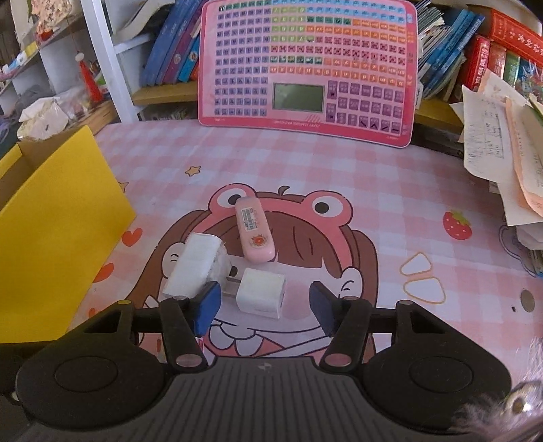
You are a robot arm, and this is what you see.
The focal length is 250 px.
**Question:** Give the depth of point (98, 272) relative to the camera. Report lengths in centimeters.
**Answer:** Approximately 21.2 centimeters.

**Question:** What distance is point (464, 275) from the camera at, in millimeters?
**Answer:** Approximately 170 millimeters.

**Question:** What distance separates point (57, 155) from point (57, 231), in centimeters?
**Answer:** Approximately 6.3 centimeters.

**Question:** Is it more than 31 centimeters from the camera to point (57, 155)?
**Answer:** No.

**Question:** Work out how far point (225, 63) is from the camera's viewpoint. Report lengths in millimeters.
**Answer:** Approximately 316 millimeters.

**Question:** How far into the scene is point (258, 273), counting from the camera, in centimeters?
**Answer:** Approximately 17.0 centimeters.

